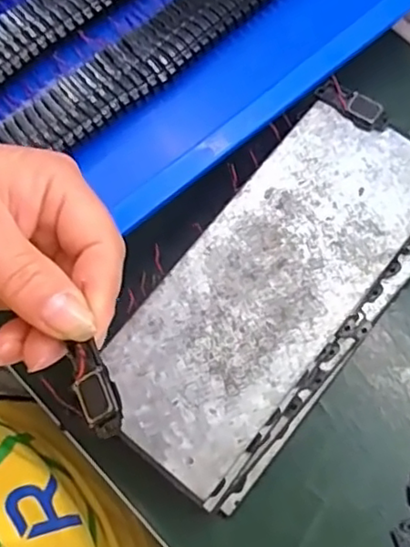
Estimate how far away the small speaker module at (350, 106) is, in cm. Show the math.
Edges: (320, 86), (386, 127)
Actual size ~ 3.9 cm
Size in the image = sqrt((386 - 320)**2 + (127 - 86)**2) = 78 px
Focal length ~ 640 px
Distance = focal length * actual size / size in the image = 640 * 3.9 / 78 = 32.0 cm
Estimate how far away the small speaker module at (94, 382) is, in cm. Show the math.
Edges: (75, 341), (111, 436)
Actual size ~ 3.5 cm
Size in the image = sqrt((111 - 75)**2 + (436 - 341)**2) = 102 px
Distance = focal length * actual size / size in the image = 640 * 3.5 / 102 = 22.0 cm
